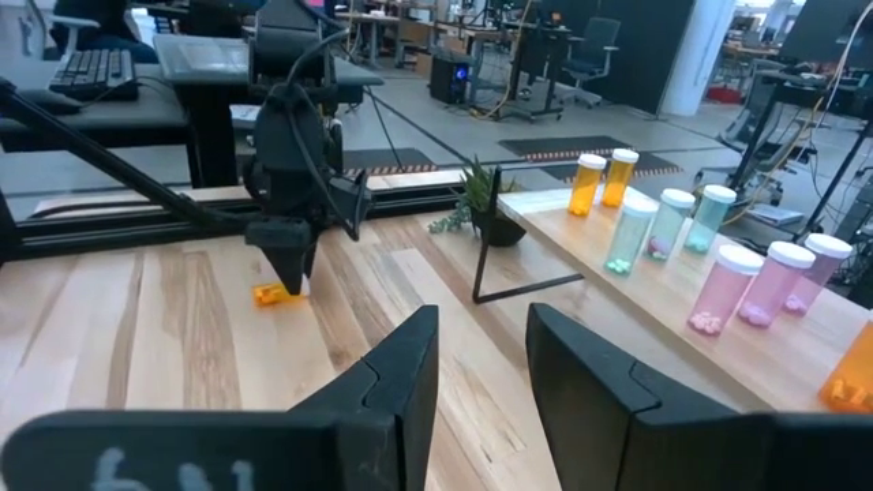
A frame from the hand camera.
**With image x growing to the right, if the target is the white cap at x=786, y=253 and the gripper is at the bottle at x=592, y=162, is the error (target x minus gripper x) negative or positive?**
positive

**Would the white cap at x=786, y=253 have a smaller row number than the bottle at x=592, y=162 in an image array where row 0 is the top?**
no

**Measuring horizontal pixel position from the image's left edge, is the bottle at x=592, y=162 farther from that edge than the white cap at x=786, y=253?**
no

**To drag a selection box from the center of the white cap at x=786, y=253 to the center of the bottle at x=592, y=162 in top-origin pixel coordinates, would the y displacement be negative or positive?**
negative

